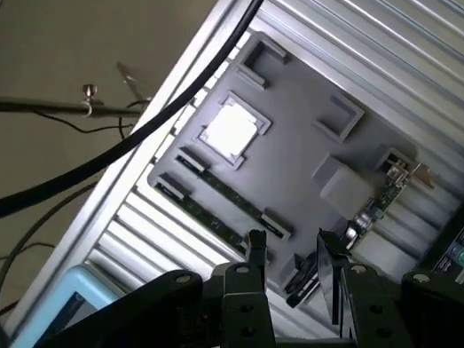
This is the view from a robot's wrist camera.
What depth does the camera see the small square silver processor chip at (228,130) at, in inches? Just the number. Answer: 14.3
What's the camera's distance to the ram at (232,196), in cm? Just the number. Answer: 36.4
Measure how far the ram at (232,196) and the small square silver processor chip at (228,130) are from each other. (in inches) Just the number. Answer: 2.7
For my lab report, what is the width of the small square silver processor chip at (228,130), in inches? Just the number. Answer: 1.7
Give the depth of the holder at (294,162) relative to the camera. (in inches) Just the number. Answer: 14.6
